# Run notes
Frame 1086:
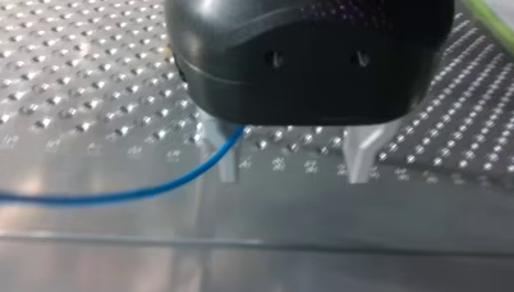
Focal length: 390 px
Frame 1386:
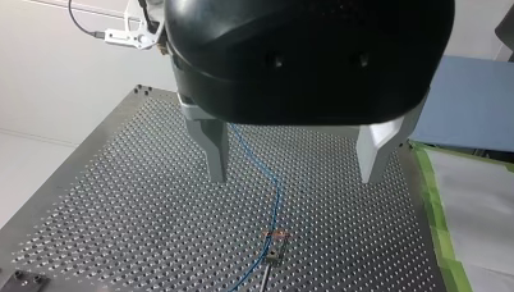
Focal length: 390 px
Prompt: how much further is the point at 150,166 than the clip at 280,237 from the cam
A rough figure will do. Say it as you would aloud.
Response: Thirty-three centimetres

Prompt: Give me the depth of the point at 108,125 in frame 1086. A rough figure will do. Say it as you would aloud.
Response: Twenty-two centimetres

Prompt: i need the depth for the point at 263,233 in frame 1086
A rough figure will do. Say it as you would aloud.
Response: Nineteen centimetres

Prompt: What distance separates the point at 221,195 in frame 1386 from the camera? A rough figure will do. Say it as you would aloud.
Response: Eighty-two centimetres

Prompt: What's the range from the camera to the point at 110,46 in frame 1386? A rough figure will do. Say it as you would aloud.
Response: One hundred sixty-one centimetres

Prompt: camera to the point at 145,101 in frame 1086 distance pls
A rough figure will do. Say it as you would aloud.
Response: Twenty-five centimetres

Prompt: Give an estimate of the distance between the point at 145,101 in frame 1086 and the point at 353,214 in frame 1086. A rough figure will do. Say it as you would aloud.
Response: Fourteen centimetres

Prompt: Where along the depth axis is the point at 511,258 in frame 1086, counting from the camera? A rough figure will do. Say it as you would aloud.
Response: Twenty-one centimetres

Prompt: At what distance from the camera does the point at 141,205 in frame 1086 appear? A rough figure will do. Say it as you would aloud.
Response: Nineteen centimetres

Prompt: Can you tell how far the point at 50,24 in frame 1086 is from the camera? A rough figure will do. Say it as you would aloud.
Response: Twenty-eight centimetres

